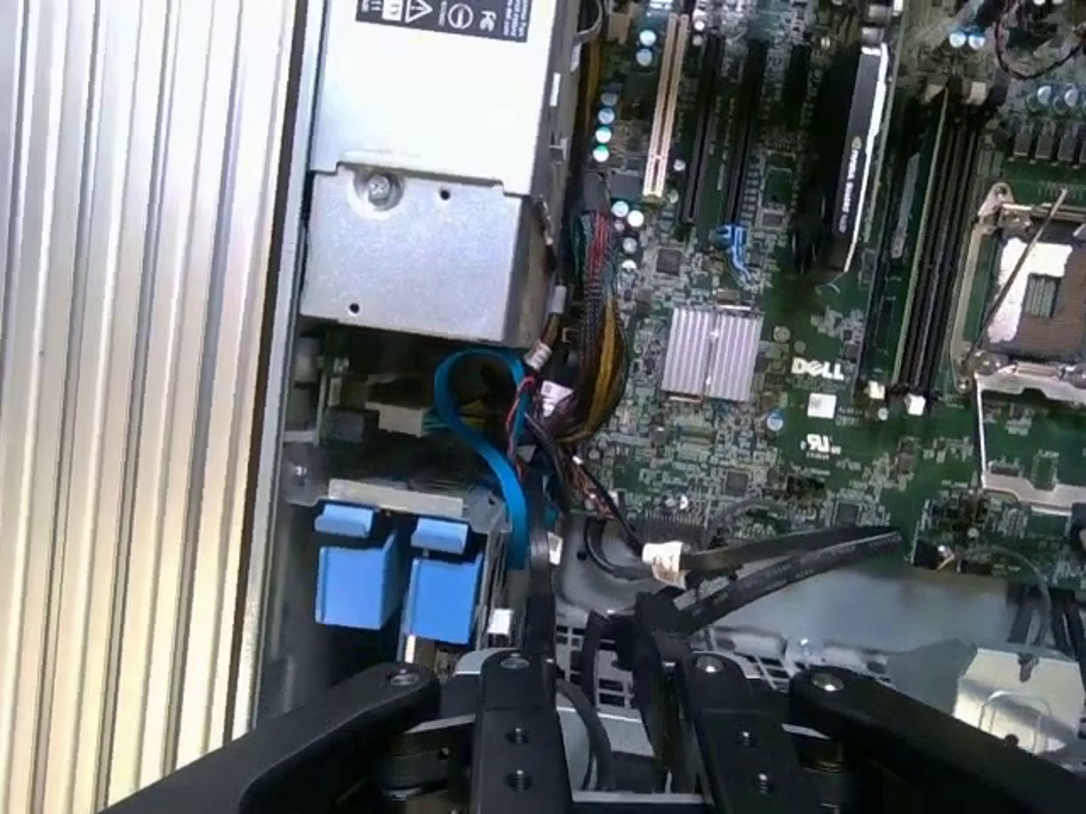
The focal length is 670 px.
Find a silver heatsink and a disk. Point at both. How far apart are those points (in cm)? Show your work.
Silver heatsink: pixel (713, 355), depth: about 32.7 cm
Disk: pixel (445, 599), depth: about 21.5 cm
Offset across the image: about 14.4 cm
Depth offset = 32.7 - 21.5 = 11.2 cm
Straight-line distance = sqrt(offset across the image^2 + depth offset^2) = sqrt(14.4^2 + 11.2^2) = 18.2 cm
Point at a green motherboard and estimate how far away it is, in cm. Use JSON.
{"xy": [764, 460], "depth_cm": 33.9}
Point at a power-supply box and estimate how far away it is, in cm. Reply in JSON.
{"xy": [433, 204], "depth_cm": 19.6}
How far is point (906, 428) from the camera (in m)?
0.333
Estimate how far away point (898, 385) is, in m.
0.319
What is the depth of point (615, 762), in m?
0.276
